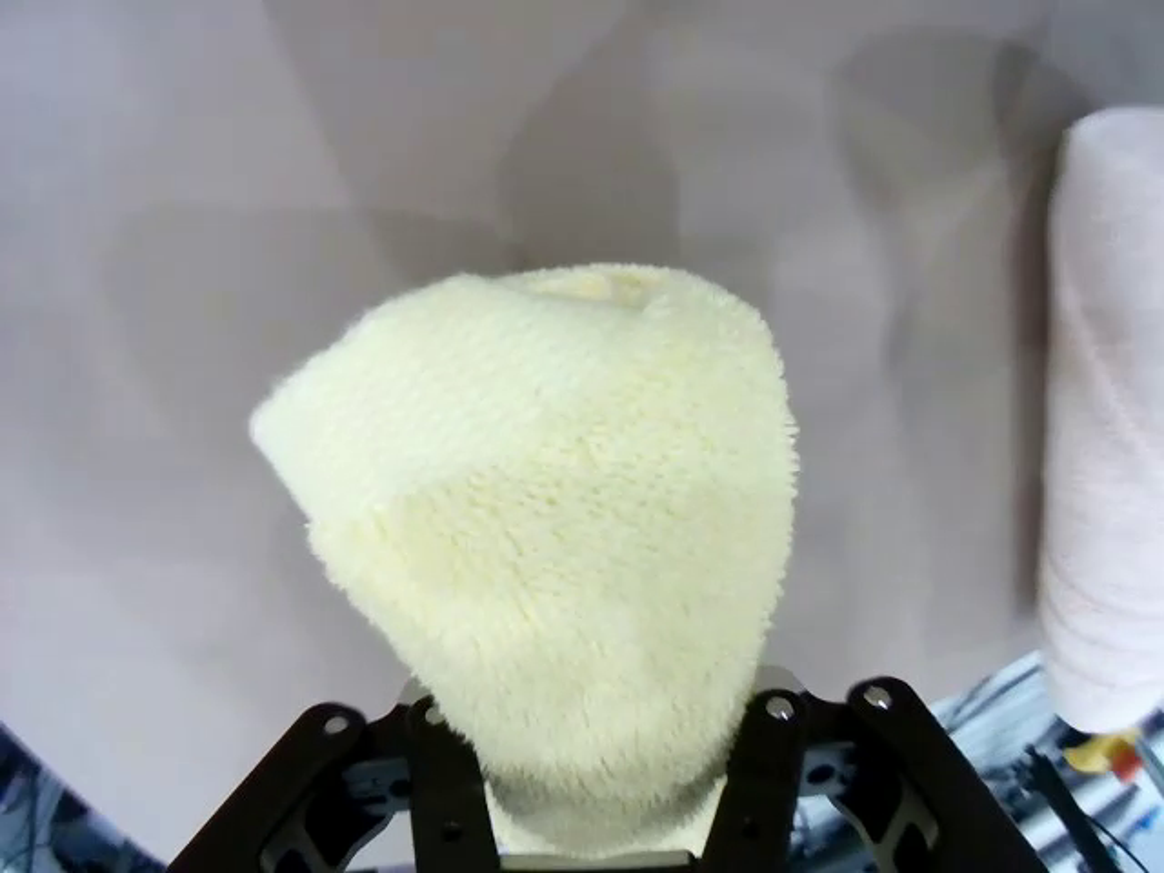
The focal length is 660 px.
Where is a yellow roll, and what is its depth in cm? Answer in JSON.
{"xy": [548, 548], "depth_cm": 9.2}
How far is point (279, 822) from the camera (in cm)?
7.8
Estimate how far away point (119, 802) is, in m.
0.246
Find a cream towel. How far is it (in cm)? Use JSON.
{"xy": [1110, 457], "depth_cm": 13.6}
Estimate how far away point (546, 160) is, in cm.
13.8
